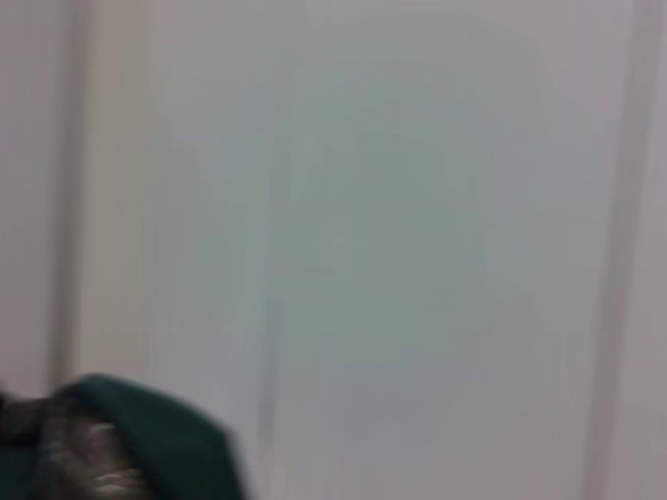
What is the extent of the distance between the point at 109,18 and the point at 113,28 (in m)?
0.020

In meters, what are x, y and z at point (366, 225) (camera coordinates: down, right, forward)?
(-0.021, 0.021, 0.504)

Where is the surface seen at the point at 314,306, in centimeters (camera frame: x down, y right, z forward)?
(4.9, -2.3, 56.1)

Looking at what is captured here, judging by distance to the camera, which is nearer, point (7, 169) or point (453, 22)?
point (453, 22)

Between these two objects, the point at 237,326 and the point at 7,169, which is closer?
the point at 237,326

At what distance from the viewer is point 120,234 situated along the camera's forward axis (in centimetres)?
91.9

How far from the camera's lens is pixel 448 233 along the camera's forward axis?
438 mm

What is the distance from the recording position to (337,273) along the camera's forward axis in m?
0.535

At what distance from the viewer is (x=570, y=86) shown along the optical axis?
1.198ft

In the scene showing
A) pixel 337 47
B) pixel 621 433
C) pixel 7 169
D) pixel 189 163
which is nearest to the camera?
pixel 621 433

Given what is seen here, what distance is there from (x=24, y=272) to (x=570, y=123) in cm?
97.5

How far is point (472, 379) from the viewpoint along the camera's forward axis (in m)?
0.428

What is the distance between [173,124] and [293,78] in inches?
10.27

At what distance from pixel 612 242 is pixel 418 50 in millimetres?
198

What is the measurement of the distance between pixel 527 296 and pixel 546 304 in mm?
13

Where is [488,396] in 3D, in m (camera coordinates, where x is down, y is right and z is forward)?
(0.095, 0.098, 0.419)

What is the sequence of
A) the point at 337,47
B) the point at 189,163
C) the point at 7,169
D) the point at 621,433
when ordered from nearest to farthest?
the point at 621,433, the point at 337,47, the point at 189,163, the point at 7,169

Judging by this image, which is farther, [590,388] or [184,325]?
[184,325]

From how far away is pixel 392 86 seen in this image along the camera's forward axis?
477 millimetres

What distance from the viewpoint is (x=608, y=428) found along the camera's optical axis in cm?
35.6

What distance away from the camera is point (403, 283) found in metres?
0.474

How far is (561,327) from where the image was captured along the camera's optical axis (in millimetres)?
376

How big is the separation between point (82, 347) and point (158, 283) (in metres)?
0.323
